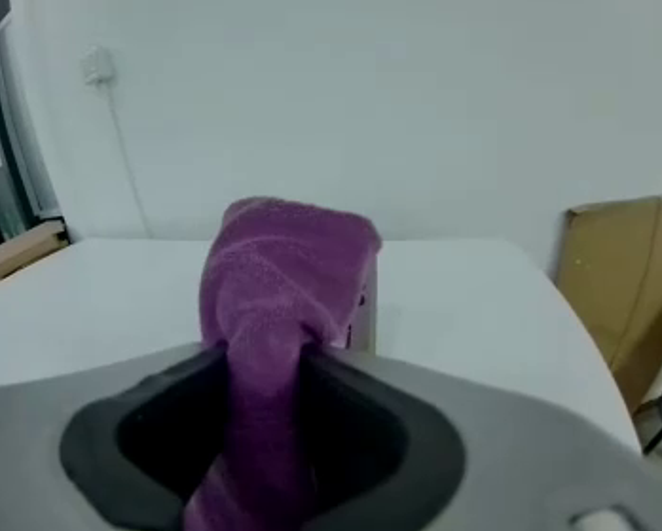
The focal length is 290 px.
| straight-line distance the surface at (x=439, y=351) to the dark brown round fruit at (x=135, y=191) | Not in this picture. |
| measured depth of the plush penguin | Not in view. |
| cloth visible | Yes. |
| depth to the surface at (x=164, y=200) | 67 centimetres. |
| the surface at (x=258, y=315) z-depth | 10 centimetres. |
